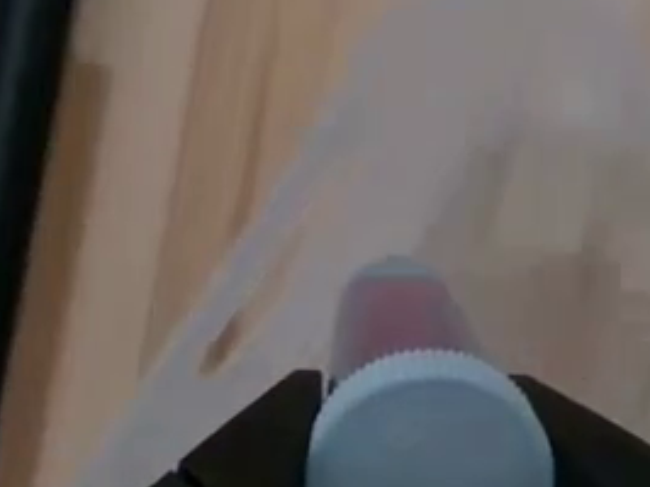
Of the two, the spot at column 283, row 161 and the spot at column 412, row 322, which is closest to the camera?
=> The spot at column 412, row 322 sits closer.
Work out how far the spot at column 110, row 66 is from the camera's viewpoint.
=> Maybe 218 millimeters.
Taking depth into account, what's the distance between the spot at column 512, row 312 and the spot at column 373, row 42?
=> Best guess: 76 millimeters.
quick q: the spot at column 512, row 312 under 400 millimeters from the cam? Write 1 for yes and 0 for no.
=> 1
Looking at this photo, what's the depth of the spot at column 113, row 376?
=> The camera is 216 millimeters from the spot at column 113, row 376.
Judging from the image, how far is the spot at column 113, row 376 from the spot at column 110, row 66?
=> ~84 millimeters
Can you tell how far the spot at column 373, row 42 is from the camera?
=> Depth: 201 millimeters.
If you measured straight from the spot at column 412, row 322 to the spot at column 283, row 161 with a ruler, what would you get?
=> 113 millimeters
